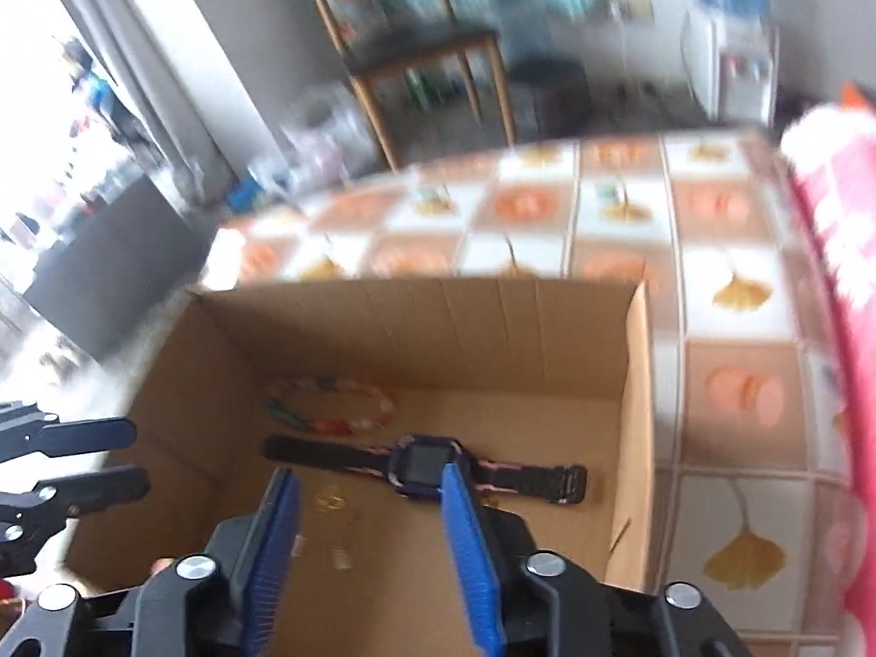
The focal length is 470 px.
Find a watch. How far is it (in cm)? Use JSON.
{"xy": [413, 463], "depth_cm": 28.7}
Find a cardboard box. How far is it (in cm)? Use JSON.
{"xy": [534, 371], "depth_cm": 27.6}
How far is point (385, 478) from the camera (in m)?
0.30
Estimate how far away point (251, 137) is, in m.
1.49
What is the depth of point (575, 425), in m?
0.28
